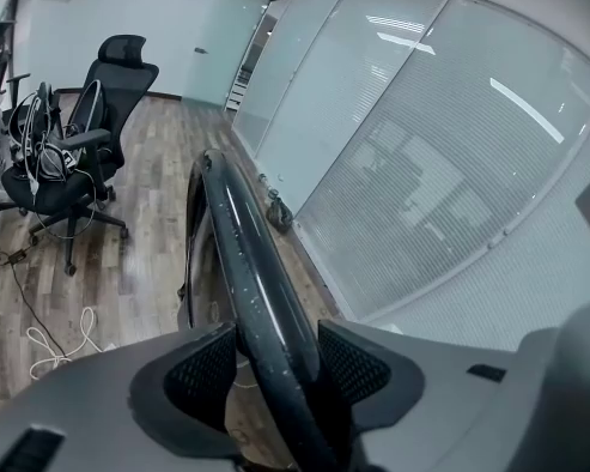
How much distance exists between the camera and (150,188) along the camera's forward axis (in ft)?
3.94

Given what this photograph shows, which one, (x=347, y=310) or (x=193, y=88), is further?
(x=193, y=88)

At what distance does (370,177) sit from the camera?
1208mm

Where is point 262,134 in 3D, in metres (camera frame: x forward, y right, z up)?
(2.130, -0.400, 1.308)

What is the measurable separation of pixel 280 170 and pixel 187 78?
2.81 metres

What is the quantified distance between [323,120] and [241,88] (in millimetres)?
2887

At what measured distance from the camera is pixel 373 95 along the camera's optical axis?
3.537 feet

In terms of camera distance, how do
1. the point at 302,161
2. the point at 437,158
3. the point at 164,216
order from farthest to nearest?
the point at 302,161 → the point at 164,216 → the point at 437,158

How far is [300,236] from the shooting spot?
1754 mm

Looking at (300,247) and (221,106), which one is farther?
(221,106)

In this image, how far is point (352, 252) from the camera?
1365 mm

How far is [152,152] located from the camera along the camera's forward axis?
146.0cm

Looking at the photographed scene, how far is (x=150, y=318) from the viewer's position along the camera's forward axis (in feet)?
2.37

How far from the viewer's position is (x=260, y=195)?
6.199ft

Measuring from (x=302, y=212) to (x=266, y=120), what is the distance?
136.1cm

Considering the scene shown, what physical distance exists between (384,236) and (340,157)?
0.70 meters

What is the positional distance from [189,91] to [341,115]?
3.19 m

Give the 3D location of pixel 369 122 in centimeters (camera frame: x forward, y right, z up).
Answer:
(114.9, 54.6, 81.2)

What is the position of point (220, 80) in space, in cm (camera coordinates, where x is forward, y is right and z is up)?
(267.3, -136.4, 300.0)

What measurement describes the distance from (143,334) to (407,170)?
174.5 centimetres

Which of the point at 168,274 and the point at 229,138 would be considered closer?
the point at 168,274

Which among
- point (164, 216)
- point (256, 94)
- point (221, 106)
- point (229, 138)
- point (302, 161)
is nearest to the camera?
point (164, 216)

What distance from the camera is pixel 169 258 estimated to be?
38.57 inches
